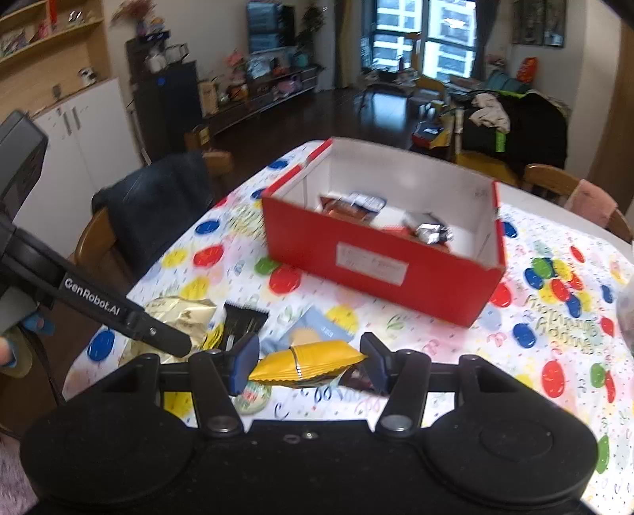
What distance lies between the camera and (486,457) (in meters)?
0.040

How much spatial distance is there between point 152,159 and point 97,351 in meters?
2.422

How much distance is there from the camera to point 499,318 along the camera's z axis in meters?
0.328

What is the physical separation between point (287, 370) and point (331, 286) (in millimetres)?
254

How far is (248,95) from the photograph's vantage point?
273.1 centimetres

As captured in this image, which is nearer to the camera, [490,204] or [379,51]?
[490,204]

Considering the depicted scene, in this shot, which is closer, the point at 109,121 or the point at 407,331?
the point at 407,331

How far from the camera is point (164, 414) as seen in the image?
5.4cm

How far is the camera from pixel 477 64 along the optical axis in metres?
3.189

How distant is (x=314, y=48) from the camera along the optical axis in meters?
3.648

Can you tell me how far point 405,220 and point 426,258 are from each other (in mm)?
186

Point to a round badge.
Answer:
(252, 393)

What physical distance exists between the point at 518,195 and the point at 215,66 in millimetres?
3087

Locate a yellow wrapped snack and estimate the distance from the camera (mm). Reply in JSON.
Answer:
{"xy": [307, 361], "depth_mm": 127}

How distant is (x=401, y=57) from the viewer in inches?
129.73

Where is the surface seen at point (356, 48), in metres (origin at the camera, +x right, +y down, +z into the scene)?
(0.728, -3.579, 3.741)

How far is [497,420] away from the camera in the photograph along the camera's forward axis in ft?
0.165

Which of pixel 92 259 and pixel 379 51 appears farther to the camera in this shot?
pixel 379 51

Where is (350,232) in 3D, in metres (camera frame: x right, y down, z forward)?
(0.040, -0.039, 0.303)
